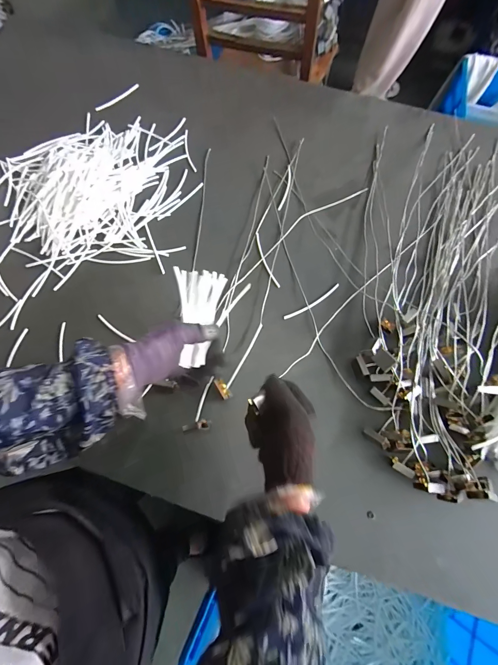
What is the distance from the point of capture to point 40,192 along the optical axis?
1.949ft

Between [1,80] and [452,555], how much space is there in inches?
57.46

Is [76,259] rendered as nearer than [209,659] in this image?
No

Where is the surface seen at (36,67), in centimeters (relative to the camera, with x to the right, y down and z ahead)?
(-57.4, -71.4, 81.7)

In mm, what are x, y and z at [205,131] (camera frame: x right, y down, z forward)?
(-97, -450, 678)

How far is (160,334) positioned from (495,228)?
2.191 ft

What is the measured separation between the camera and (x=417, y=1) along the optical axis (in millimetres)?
1230

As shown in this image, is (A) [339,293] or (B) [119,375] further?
(A) [339,293]

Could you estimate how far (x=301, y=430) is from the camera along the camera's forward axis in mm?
351

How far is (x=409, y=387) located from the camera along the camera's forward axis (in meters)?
0.474

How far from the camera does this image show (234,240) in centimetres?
59.9

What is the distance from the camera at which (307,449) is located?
0.342 meters

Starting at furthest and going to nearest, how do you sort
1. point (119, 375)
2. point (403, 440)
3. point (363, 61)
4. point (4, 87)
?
1. point (363, 61)
2. point (4, 87)
3. point (403, 440)
4. point (119, 375)

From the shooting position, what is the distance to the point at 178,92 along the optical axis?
29.13 inches

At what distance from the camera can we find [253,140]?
0.675 metres

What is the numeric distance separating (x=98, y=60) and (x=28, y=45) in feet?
0.590

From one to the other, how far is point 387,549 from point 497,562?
0.487ft

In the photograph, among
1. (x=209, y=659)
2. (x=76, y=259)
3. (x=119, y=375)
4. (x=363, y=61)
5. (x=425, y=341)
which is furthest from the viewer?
(x=363, y=61)

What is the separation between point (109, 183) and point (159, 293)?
26.8 cm

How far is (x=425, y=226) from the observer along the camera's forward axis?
59.4 cm

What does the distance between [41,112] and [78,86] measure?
5.51 inches

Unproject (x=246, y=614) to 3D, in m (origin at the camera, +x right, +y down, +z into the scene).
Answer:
(-0.002, 0.251, 0.270)

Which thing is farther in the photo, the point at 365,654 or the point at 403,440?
the point at 365,654
